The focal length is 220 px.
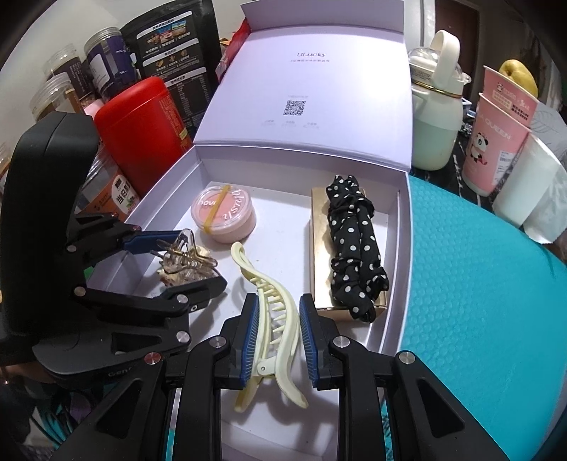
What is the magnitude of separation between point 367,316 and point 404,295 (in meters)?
0.024

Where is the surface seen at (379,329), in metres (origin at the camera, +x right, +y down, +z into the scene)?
(0.064, 0.055, 0.120)

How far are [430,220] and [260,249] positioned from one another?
0.560 feet

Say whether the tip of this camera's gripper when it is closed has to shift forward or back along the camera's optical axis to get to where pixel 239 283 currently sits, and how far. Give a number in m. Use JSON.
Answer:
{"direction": "forward", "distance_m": 0.047}

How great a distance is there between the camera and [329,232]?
146 mm

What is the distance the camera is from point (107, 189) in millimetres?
179

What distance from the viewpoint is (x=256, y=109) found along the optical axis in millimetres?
192

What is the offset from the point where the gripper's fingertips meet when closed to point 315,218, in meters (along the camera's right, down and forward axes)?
(0.025, -0.053, 0.027)

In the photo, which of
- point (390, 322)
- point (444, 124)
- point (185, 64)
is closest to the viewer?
point (390, 322)

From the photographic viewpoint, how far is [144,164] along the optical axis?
206 millimetres

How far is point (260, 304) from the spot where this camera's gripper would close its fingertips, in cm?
2.1

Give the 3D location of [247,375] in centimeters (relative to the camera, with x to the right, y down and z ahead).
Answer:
(-1.2, 5.0, 7.0)

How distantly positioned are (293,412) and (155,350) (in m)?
0.100

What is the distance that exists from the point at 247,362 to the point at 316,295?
0.062 metres

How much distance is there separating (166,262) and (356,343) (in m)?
0.136

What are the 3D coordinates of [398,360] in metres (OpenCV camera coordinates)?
(0.043, 0.042, 0.061)

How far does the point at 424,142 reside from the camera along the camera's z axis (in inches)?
7.85

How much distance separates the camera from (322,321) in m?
0.093

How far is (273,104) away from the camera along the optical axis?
0.187 m

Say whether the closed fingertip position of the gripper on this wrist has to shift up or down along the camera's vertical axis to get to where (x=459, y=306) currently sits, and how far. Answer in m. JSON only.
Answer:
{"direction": "down", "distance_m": 0.018}

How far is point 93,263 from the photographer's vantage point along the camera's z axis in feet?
0.369

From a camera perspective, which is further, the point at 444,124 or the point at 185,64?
the point at 185,64

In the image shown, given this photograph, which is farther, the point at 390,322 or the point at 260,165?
the point at 260,165

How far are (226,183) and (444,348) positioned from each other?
276mm

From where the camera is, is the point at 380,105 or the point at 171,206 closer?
the point at 380,105

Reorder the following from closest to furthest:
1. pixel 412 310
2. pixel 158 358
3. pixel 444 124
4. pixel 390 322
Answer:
pixel 158 358, pixel 390 322, pixel 412 310, pixel 444 124

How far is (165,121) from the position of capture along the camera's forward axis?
194 millimetres
